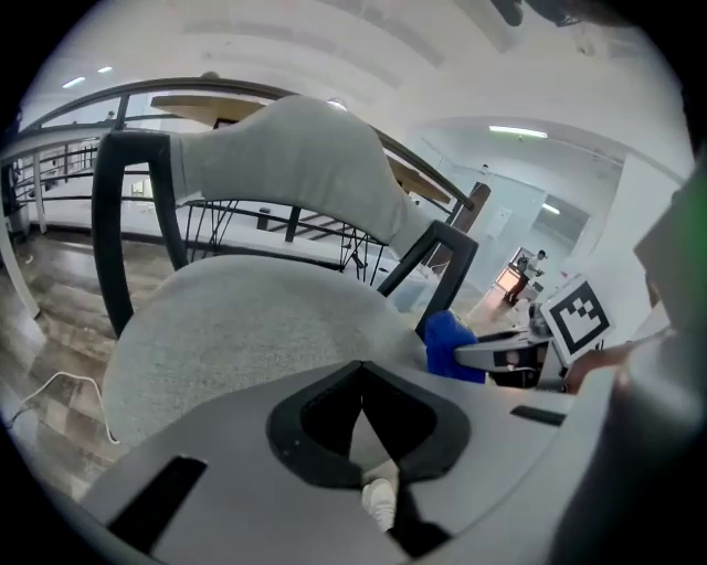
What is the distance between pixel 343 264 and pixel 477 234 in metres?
3.304

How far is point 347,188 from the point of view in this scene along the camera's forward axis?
14.72 inches

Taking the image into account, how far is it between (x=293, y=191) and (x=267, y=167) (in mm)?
79

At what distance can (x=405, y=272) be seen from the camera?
0.372 metres

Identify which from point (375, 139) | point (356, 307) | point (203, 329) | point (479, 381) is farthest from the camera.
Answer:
point (375, 139)

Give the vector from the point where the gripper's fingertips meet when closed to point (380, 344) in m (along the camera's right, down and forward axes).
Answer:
(0.028, 0.039, 0.122)

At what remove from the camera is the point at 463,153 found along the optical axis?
272.1cm

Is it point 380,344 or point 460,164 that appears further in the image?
point 460,164

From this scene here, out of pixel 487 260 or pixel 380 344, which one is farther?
pixel 487 260

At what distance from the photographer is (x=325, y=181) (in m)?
0.360

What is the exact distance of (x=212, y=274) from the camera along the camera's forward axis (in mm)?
215

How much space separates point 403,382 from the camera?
0.245ft

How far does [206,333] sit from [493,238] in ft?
12.980

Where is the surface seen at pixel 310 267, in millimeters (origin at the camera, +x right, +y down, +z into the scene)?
(-98, -30, 357)

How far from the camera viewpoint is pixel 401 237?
369 mm

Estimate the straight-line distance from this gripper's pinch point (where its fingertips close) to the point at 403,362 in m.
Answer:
0.137

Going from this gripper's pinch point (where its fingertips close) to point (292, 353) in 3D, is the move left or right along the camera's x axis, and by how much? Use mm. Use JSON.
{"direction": "left", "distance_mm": 78}

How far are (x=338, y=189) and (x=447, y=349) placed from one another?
1.304ft

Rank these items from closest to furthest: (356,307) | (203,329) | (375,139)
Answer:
1. (203,329)
2. (356,307)
3. (375,139)

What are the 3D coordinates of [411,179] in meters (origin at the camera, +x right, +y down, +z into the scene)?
(0.184, -0.339, 0.488)

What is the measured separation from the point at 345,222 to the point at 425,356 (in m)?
0.352

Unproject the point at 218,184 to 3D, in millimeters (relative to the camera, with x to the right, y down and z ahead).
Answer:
(-251, -177, 228)

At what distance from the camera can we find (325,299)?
10.91 inches

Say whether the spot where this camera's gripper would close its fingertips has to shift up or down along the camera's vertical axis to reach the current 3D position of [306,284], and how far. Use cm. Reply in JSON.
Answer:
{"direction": "up", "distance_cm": 4.8}

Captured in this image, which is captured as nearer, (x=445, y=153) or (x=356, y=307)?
(x=356, y=307)

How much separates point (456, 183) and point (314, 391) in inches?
189.46

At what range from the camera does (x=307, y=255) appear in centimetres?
113.3
